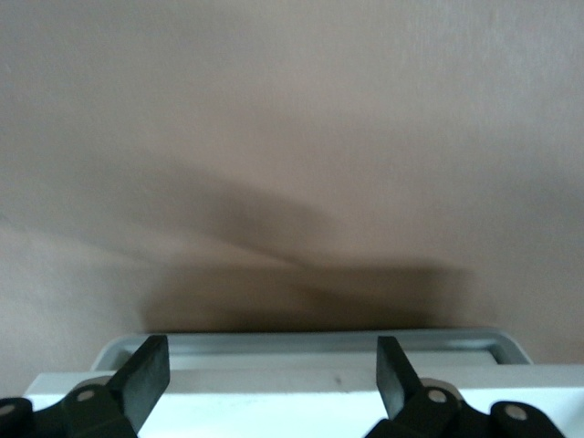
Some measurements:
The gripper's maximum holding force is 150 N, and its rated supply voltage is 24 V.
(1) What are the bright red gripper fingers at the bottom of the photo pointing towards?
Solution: The gripper fingers are black, not bright red, and they point up towards the plain surface.
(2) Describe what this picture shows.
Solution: A robot gripper's two fingers are in front of a white object with a grey, rounded rim, next to a plain brownish surface with soft shadows on it.
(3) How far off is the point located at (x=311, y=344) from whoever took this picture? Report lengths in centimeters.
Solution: 24.6
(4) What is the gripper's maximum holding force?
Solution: 150 N
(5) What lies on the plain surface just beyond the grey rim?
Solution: A dark shadow
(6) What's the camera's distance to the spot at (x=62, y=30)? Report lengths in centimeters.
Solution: 16.7
